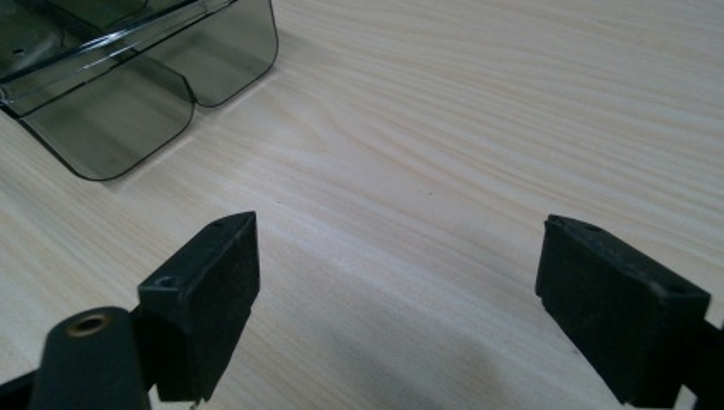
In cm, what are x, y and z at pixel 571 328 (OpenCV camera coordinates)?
(4.8, 2.8, 8.5)

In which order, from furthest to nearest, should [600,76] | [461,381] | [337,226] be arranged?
[600,76]
[337,226]
[461,381]

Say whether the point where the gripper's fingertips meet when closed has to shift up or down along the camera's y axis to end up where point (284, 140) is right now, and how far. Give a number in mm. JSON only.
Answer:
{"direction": "up", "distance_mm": 38}

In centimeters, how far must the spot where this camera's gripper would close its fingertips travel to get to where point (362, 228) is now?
4.1

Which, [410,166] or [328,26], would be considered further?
[328,26]

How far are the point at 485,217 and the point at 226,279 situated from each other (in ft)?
0.364

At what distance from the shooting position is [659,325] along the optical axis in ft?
0.205

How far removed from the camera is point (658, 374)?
6.5cm

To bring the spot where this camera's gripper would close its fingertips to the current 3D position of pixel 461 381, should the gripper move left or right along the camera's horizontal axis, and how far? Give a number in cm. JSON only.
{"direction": "right", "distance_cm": 2.3}

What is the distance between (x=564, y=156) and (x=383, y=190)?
0.087 m

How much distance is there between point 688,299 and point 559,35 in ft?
0.730

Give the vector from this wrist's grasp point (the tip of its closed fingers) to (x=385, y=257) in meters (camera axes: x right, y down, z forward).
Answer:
(0.000, 0.014, 0.032)

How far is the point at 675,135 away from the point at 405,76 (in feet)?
0.449

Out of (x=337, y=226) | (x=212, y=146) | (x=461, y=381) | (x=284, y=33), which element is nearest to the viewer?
(x=461, y=381)

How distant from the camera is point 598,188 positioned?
16.1 cm

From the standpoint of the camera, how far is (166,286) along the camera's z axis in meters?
0.063

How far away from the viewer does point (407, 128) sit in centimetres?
18.5

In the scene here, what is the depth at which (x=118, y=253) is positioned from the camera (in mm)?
147

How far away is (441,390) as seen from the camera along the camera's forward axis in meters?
0.116

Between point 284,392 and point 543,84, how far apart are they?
0.198 meters

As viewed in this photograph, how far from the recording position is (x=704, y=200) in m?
0.156

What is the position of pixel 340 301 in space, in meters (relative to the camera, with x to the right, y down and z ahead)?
(-0.008, 0.035, 0.134)

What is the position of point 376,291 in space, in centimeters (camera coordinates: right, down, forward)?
(0.5, 3.2, 13.6)

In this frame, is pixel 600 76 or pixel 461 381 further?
pixel 600 76

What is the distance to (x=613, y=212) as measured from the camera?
6.04 inches

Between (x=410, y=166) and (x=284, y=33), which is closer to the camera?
(x=410, y=166)

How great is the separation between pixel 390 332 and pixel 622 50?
22.1 centimetres
